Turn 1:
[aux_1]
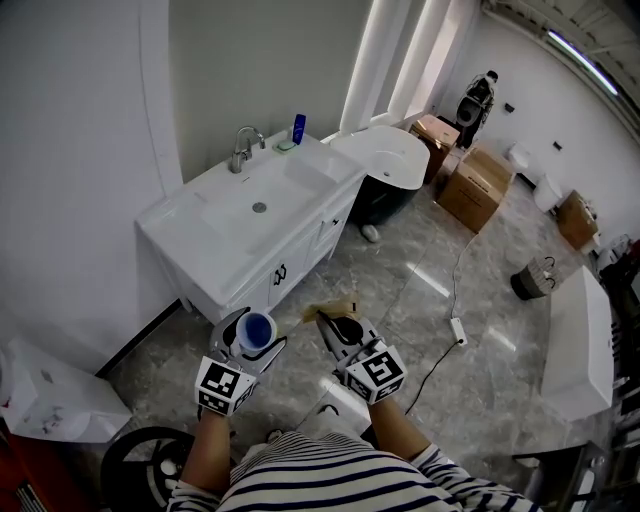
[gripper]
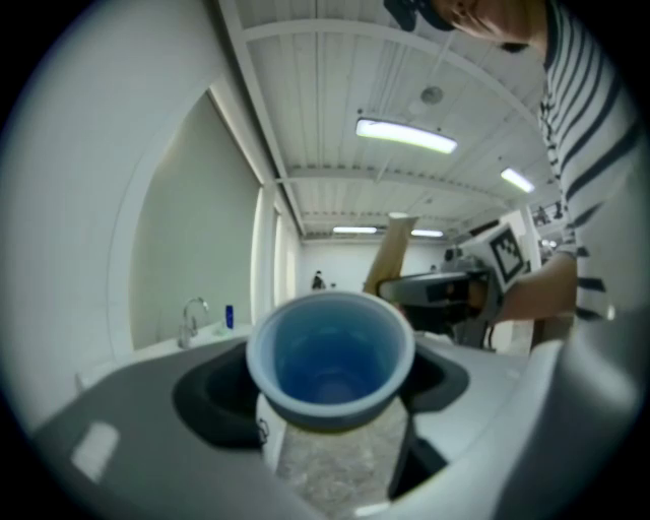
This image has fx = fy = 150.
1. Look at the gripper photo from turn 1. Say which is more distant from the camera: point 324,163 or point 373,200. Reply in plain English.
Comparing how far point 324,163 and point 373,200 are from the camera, the farther is point 373,200.
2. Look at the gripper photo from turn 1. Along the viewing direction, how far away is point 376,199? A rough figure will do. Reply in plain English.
Along the camera's viewing axis, point 376,199 is 3.0 m out.
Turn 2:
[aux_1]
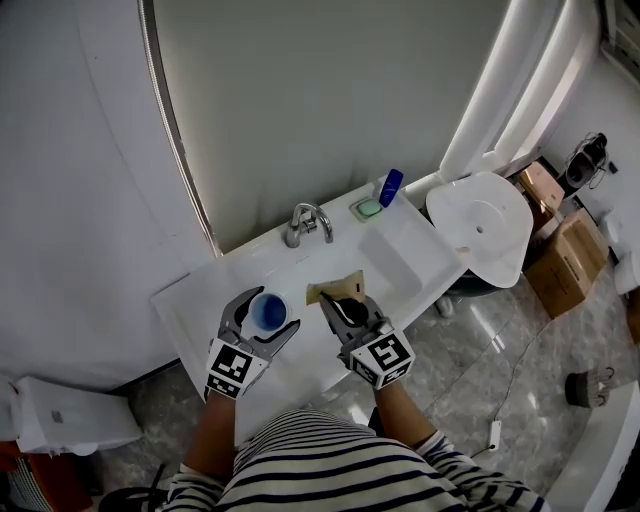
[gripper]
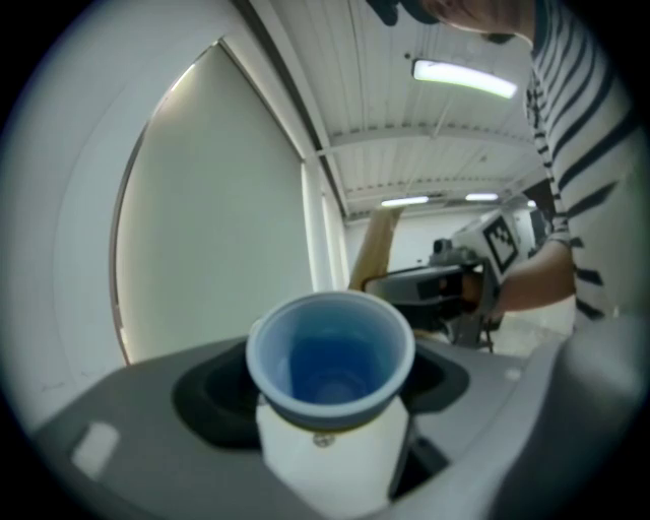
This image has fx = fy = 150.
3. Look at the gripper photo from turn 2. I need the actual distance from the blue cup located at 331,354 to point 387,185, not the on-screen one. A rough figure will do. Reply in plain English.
Between the blue cup located at 331,354 and point 387,185, the distance is 3.6 m.
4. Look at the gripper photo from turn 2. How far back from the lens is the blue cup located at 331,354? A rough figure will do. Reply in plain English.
The scene depth at the blue cup located at 331,354 is 0.1 m.
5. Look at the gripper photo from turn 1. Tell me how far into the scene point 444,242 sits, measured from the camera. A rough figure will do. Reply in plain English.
The camera sees point 444,242 at a depth of 4.5 m.
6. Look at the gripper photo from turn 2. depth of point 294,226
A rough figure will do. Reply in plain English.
Point 294,226 appears at a camera distance of 1.3 m.
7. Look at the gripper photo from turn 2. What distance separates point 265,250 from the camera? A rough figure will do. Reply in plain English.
Measured from the camera, point 265,250 is 0.8 m away.
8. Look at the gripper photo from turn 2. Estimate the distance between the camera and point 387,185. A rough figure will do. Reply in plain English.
The scene depth at point 387,185 is 3.0 m.
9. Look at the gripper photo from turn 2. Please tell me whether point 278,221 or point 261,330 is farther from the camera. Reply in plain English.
Seen from the camera, of point 278,221 and point 261,330 the further one is point 278,221.
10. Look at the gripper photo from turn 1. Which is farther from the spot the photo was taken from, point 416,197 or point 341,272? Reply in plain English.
For point 416,197 versus point 341,272, the deeper object is point 341,272.
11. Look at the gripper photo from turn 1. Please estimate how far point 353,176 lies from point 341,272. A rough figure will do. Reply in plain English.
A straight line from point 353,176 to point 341,272 would be 3.1 m long.
